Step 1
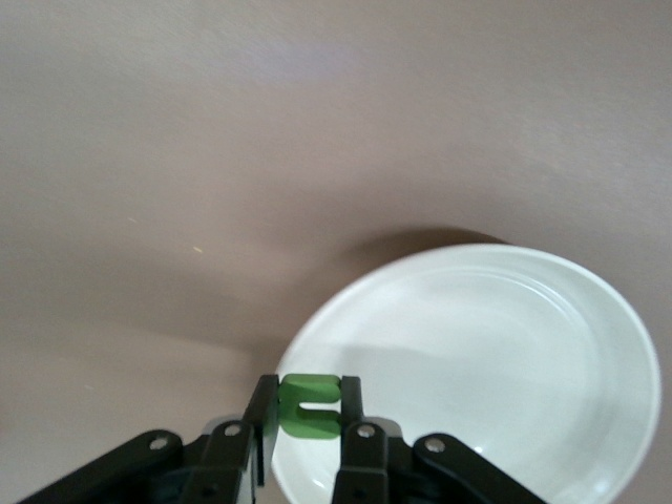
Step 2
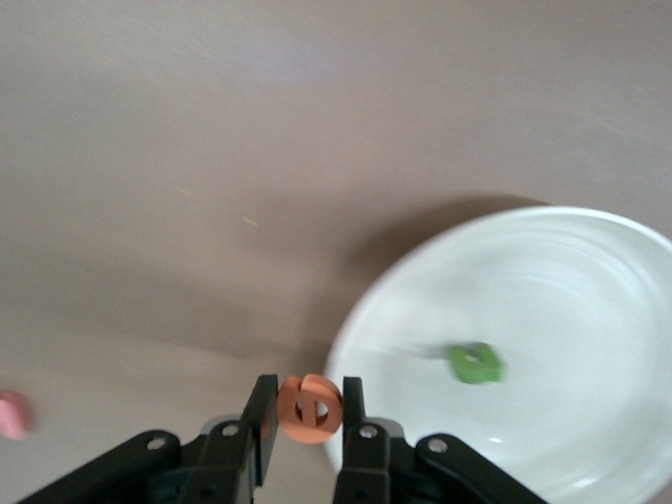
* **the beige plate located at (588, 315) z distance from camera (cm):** 21
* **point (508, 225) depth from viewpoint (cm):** 18
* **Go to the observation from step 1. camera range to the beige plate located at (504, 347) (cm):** 21
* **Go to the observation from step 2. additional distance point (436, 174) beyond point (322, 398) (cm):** 4
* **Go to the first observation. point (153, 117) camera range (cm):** 18
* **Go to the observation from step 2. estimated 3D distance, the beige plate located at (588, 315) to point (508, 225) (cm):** 8
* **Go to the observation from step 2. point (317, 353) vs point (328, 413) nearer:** point (328, 413)
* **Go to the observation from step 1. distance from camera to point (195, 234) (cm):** 20
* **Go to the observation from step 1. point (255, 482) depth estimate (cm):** 12
